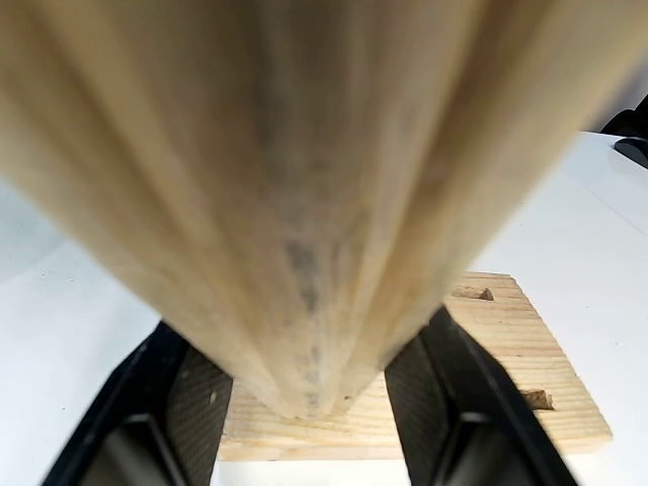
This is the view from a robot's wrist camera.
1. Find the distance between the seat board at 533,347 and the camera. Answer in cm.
16.1 cm, roughly.
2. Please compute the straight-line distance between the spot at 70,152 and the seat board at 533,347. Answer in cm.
It comes to 19.9 cm.
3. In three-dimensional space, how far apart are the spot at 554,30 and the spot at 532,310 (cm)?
My estimate is 18.0 cm.
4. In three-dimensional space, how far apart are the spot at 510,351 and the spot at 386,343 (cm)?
Just about 12.5 cm.
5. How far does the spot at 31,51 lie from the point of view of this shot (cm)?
Somewhere near 3.6 cm.
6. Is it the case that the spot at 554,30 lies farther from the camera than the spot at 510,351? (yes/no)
no
